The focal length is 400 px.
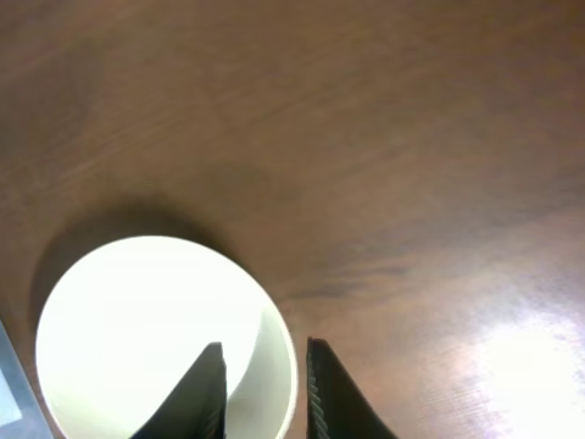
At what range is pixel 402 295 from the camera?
0.32 metres

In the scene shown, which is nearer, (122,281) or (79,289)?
(79,289)

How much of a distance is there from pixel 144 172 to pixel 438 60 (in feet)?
0.80

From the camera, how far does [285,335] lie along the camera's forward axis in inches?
11.82

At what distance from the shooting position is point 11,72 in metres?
0.32

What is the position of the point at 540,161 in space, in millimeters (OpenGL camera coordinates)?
(181, 43, -306)

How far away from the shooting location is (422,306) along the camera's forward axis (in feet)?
1.05

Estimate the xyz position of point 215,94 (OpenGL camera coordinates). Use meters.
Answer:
(-0.062, 0.100, -0.310)

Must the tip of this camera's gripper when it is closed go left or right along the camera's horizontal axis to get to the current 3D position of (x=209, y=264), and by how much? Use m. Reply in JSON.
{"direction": "left", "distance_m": 0.059}

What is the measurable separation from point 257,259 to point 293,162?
3.25 inches

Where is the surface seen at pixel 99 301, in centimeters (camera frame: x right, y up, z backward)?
(-15.9, -6.8, -31.2)

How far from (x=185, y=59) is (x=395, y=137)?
176 mm

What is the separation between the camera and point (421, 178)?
1.019 ft

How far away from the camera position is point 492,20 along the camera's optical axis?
11.72 inches

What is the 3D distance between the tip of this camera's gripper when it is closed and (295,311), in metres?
0.23

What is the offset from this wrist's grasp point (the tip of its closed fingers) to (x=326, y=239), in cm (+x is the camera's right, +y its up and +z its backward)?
(3.5, 1.9, -22.3)

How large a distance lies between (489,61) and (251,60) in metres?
0.17

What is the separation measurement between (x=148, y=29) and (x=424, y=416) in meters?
0.38

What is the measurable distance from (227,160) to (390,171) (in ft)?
0.42

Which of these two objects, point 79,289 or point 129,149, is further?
point 129,149

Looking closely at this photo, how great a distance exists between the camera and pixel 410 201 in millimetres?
312

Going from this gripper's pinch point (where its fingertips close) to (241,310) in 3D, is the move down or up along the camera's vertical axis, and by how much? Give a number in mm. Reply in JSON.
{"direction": "down", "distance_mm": 40}

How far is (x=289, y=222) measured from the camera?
1.043ft

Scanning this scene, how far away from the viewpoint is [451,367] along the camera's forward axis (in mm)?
324
